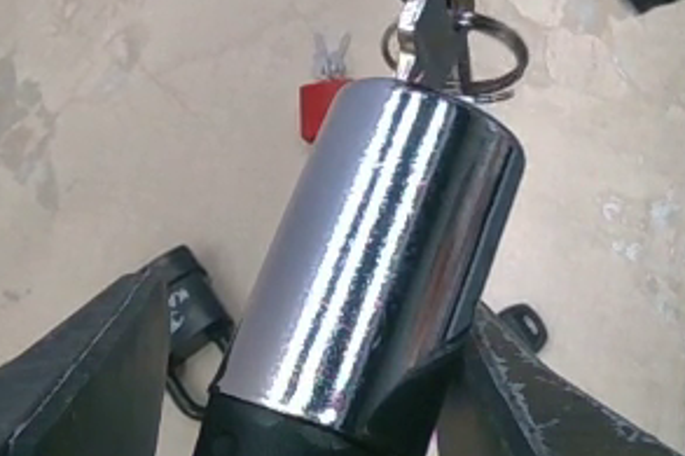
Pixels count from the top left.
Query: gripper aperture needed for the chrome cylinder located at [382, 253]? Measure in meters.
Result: around 0.024 meters
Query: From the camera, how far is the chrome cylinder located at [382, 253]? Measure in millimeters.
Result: around 107 millimeters
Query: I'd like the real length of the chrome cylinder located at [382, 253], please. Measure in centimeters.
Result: around 3.8 centimeters
